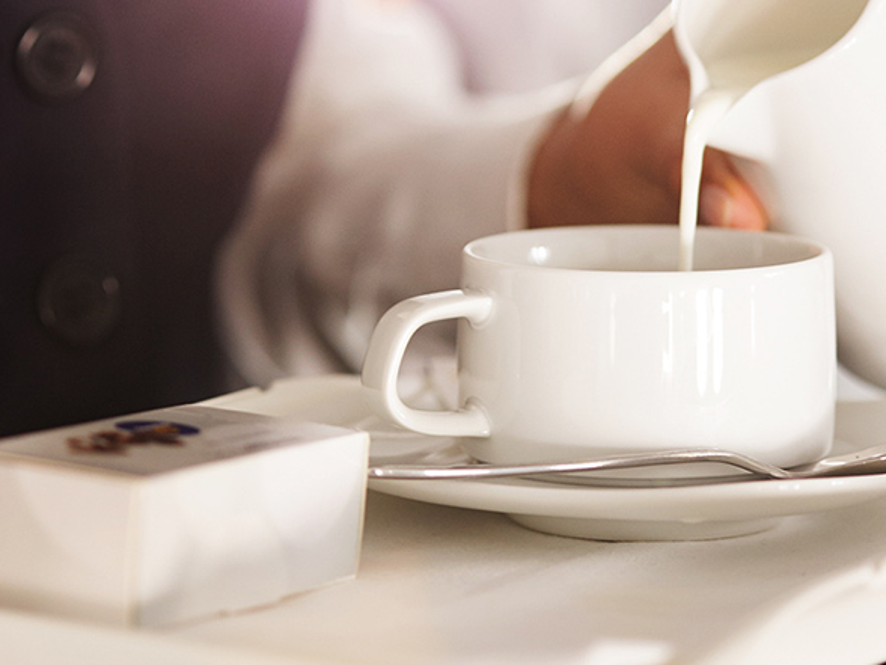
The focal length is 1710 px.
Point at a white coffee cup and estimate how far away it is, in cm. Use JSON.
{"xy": [629, 346], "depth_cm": 35.3}
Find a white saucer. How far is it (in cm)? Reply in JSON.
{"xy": [624, 504], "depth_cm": 33.0}
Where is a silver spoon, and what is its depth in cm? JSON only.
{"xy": [831, 465], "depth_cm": 35.7}
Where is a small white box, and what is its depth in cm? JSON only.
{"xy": [154, 514], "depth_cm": 27.8}
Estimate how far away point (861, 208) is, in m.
0.429
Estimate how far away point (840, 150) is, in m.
0.421
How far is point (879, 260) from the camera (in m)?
0.434
